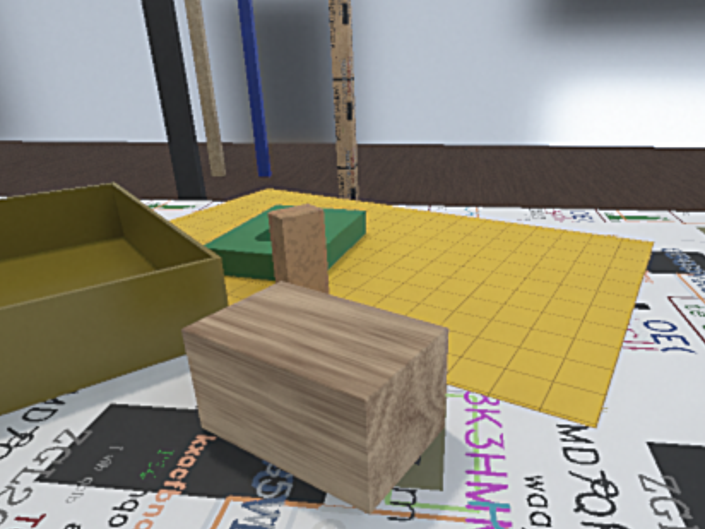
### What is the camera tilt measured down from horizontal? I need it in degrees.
21

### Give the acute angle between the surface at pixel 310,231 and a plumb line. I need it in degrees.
0

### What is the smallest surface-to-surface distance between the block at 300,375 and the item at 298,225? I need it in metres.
0.058

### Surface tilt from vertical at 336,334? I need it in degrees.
90

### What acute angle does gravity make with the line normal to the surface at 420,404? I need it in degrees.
90

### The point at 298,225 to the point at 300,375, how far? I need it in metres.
0.140

